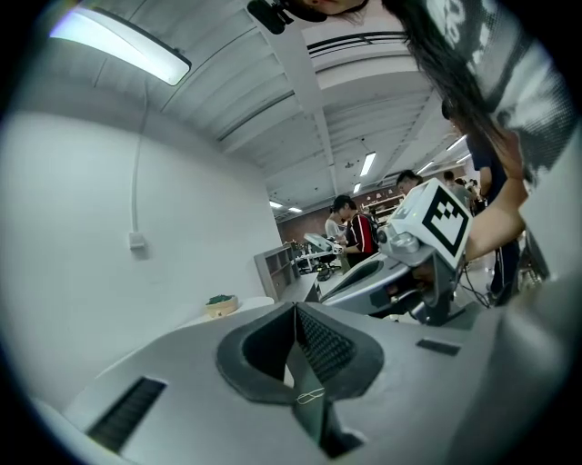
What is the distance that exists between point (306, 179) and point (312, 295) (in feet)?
9.75

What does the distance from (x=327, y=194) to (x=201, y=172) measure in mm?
4219

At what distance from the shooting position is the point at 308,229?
15.096ft

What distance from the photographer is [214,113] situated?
1131 mm

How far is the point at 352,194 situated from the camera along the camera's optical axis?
15.113 ft

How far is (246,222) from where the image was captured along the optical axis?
1.71m

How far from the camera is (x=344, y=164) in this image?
10.816 feet

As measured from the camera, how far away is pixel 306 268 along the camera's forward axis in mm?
3925

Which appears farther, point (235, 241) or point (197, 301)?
point (235, 241)

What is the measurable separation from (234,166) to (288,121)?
3.308 feet

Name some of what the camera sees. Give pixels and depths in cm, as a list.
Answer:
- bowl (219, 306): 73.8 cm

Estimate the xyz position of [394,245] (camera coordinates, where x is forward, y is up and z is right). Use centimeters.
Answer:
(13.2, -1.5, 11.5)

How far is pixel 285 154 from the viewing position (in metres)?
2.40

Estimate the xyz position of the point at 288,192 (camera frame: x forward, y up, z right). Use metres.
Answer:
(4.048, 1.203, -0.087)

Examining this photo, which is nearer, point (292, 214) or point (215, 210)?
point (215, 210)

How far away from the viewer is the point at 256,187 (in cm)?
221.5

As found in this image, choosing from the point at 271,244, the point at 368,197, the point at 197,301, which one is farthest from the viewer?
the point at 368,197

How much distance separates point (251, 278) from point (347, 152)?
10.470ft
